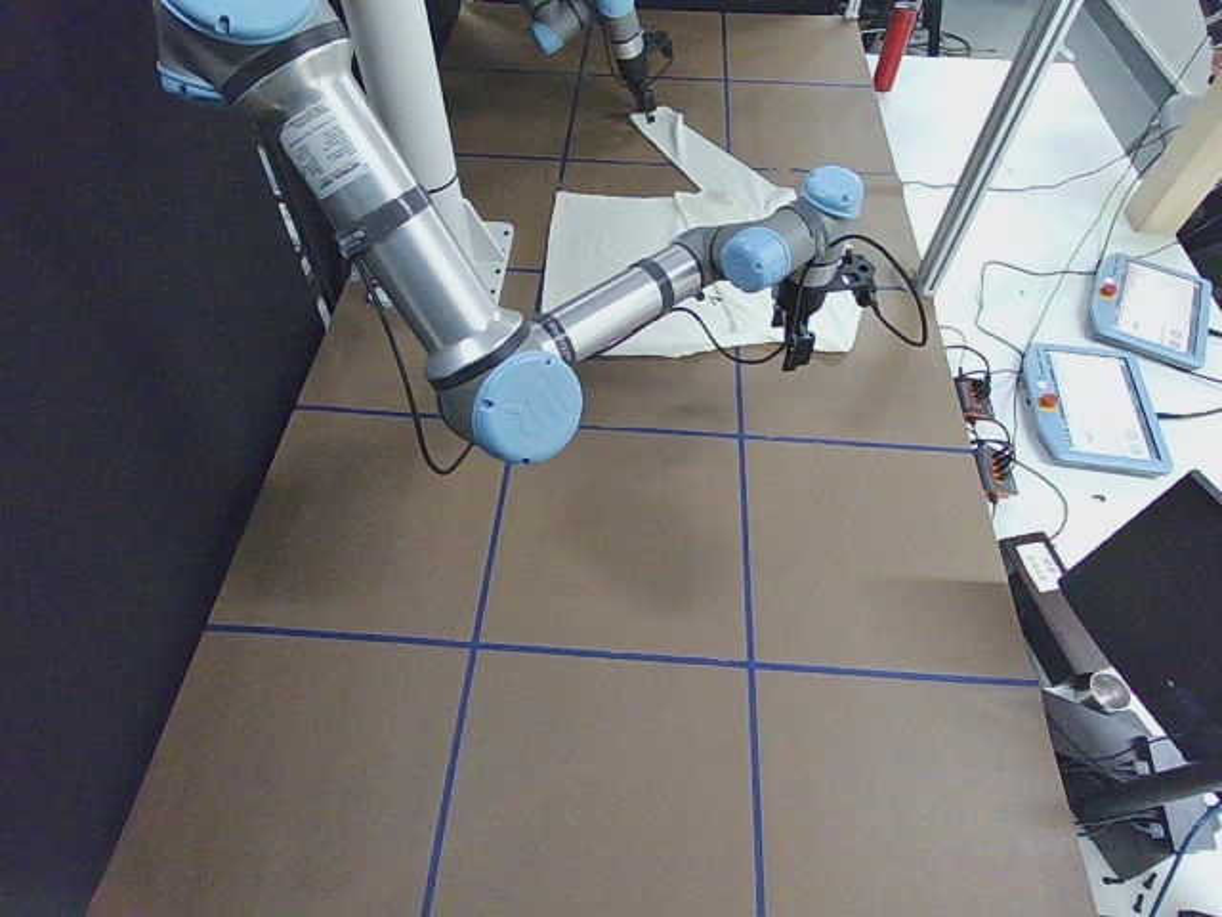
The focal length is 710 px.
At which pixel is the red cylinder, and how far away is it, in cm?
(900, 31), 196.0 cm
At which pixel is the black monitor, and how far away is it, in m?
(1150, 598), 0.870 m
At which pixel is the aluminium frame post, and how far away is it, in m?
(1026, 62), 1.061 m
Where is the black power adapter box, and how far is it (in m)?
(1060, 646), 1.067 m
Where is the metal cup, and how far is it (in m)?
(1108, 690), 1.060 m
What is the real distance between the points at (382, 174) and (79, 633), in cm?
67.4
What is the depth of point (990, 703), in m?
0.971
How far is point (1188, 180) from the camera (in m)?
1.604
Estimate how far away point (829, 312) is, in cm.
141.3
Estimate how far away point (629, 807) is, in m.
0.901
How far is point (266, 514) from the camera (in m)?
1.137
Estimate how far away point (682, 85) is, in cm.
190.6
